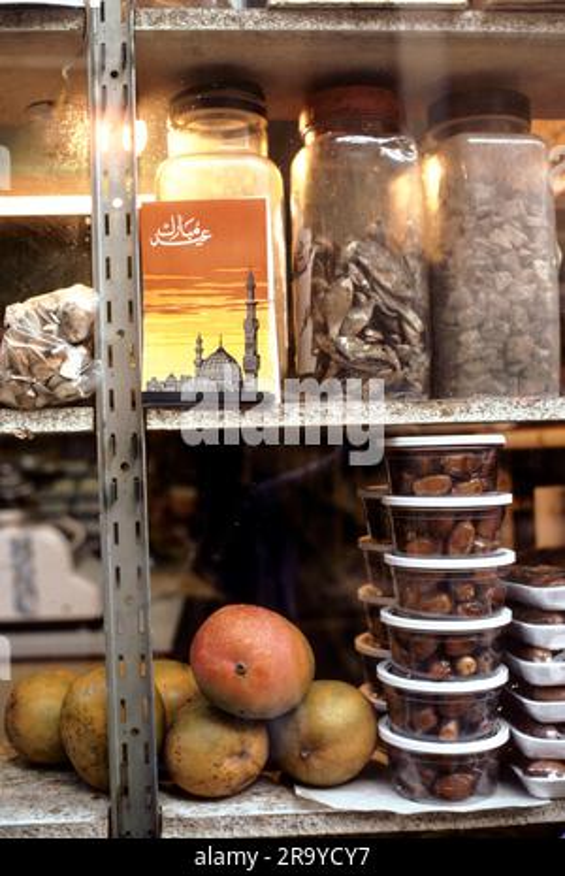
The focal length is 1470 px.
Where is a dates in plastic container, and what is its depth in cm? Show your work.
Location: (441, 705)
Opposite edges: (387, 701), (498, 709)
Span in pixels = sqrt((498 - 387)**2 + (709 - 701)**2) = 111 px
True span ~ 10.1 cm
Distance = focal length * true span / span in pixels = 1470 * 10.1 / 111 = 133.8 cm
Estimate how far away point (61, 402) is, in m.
1.318
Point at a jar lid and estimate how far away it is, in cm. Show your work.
Location: (443, 746)
Opposite edges: (381, 737), (505, 743)
Span in pixels = sqrt((505 - 381)**2 + (743 - 737)**2) = 124 px
True span ~ 11.3 cm
Distance = focal length * true span / span in pixels = 1470 * 11.3 / 124 = 134.0 cm
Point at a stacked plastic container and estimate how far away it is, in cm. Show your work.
Location: (445, 616)
Opposite edges: (445, 436), (445, 801)
Span in pixels = 801 - 436 = 365 px
True span ~ 33.2 cm
Distance = focal length * true span / span in pixels = 1470 * 33.2 / 365 = 133.7 cm
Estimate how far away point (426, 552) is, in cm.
133.1
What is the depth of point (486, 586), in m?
1.337
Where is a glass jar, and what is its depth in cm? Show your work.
Location: (360, 243)
Opposite edges: (349, 85), (387, 394)
Span in pixels = sqrt((387 - 349)**2 + (394 - 85)**2) = 311 px
True span ~ 29.5 cm
Distance = focal length * true span / span in pixels = 1470 * 29.5 / 311 = 139.4 cm
